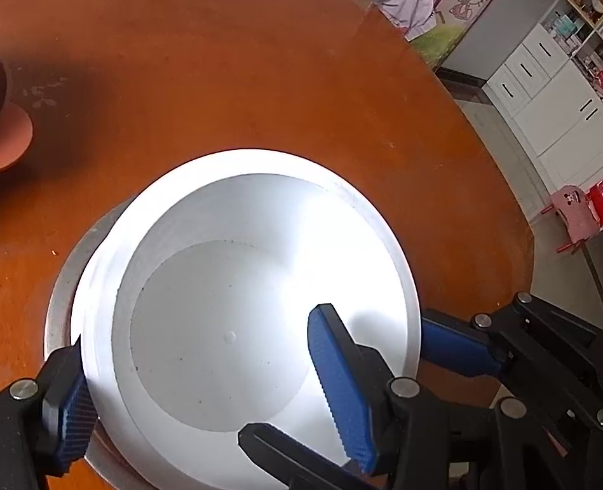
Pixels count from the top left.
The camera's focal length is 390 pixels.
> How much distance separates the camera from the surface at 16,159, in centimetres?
Depth: 14.6 centimetres.
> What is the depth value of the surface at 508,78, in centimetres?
The camera is 263.1 centimetres from the surface at 508,78.
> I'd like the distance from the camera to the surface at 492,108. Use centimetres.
281.8 centimetres from the camera.
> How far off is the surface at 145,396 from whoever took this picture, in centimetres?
11.2 centimetres.
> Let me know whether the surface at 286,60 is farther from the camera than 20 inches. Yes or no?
No.
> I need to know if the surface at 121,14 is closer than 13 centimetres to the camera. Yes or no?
No.
